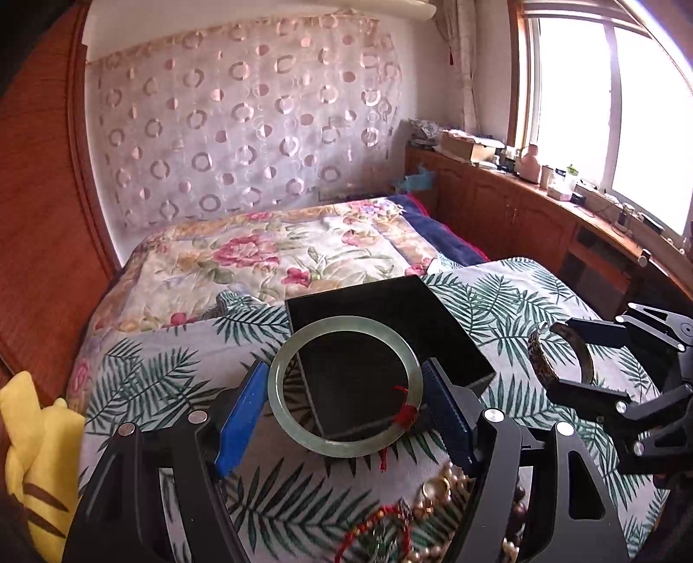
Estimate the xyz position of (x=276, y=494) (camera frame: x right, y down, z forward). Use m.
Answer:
(-0.049, 0.142, 0.146)

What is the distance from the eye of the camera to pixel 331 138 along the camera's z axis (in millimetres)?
1738

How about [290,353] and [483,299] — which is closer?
[290,353]

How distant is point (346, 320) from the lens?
0.446 feet

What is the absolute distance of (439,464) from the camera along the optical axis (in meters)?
0.163

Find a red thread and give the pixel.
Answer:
(405, 418)

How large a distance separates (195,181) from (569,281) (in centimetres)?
247.8

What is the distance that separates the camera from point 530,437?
0.205 ft

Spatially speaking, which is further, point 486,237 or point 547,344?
point 486,237

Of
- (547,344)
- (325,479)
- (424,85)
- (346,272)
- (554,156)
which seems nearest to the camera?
(325,479)

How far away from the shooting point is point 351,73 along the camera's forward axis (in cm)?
144.5

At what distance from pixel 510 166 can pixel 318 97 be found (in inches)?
55.66

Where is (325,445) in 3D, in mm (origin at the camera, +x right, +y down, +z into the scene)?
(-9, 65, 101)

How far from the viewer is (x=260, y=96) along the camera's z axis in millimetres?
1379

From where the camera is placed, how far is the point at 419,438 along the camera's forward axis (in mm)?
182

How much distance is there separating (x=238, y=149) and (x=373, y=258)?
1384 mm

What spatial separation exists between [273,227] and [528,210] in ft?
4.271

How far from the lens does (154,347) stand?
246mm

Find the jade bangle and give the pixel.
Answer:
(302, 433)
